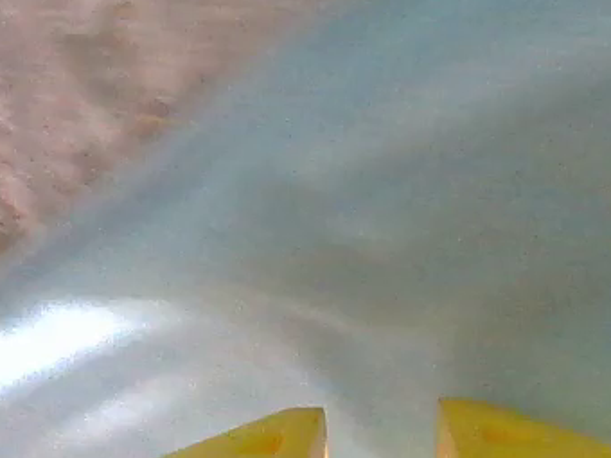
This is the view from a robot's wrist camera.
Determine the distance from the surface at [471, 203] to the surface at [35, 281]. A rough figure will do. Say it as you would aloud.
nine centimetres

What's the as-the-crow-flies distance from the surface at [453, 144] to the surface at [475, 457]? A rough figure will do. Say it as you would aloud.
four centimetres

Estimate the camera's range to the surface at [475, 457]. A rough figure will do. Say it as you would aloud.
eight centimetres

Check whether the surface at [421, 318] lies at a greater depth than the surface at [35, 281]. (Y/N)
N

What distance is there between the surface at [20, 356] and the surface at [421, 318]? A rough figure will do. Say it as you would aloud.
nine centimetres

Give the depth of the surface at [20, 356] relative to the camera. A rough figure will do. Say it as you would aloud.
sixteen centimetres

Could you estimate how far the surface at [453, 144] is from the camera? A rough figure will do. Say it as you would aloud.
nine centimetres

